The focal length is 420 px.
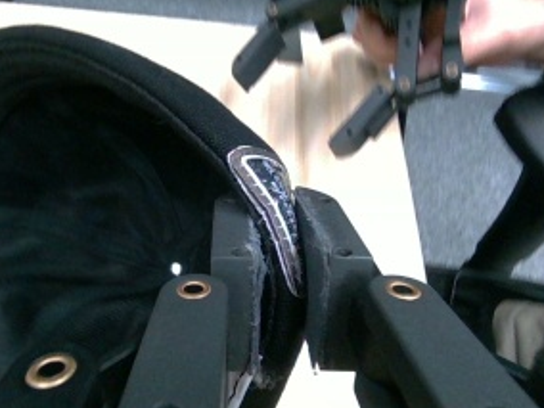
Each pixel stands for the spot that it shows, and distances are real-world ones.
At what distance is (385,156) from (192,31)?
0.613ft

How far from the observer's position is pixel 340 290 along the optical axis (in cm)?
8.0

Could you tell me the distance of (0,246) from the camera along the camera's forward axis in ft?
0.61

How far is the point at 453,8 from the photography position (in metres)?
0.21

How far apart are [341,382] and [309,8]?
8.28 inches

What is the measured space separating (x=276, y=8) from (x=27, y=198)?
175mm

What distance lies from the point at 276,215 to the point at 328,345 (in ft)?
0.10

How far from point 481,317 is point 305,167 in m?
0.27

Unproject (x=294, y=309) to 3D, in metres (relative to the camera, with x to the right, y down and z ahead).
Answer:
(0.005, 0.023, 0.091)

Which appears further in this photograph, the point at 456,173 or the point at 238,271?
the point at 456,173

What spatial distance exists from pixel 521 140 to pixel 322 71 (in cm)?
15.7

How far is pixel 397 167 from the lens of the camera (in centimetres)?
30.1

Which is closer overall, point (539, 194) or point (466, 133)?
point (539, 194)

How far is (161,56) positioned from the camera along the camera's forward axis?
0.32 meters

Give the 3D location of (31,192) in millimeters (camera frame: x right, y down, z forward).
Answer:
(-115, -5, 189)

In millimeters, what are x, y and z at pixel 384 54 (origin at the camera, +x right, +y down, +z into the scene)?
(69, -93, 263)

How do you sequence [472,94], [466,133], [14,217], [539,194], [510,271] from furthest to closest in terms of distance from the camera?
[472,94], [466,133], [510,271], [539,194], [14,217]

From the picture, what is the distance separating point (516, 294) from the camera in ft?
1.50

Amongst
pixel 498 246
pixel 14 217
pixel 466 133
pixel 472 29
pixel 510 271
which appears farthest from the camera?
pixel 466 133

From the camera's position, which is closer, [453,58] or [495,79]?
[453,58]

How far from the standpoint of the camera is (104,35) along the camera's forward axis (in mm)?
324

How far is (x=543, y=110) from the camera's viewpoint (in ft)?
1.09

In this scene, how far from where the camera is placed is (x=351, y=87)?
333 mm
